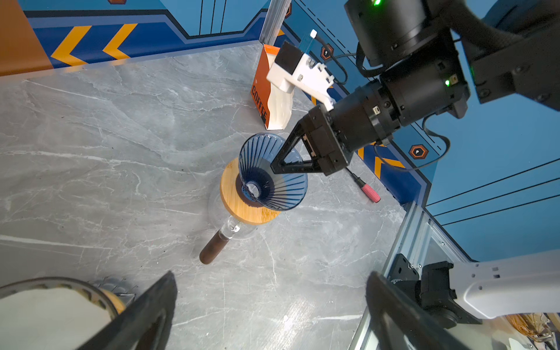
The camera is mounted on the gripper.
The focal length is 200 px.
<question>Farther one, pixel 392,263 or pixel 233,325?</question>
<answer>pixel 392,263</answer>
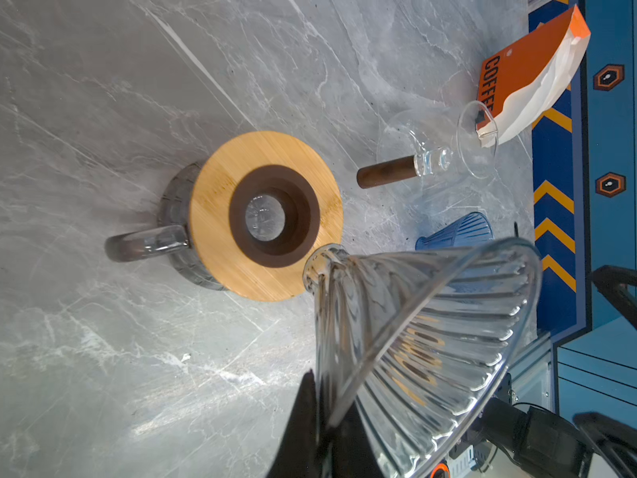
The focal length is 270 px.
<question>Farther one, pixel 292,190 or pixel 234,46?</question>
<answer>pixel 234,46</answer>
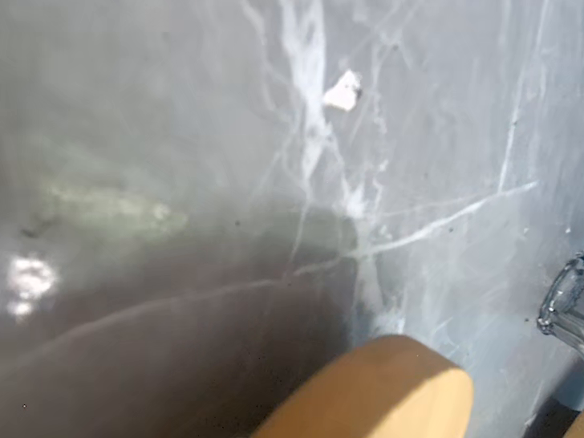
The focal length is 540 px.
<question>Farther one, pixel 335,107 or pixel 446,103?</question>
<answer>pixel 446,103</answer>
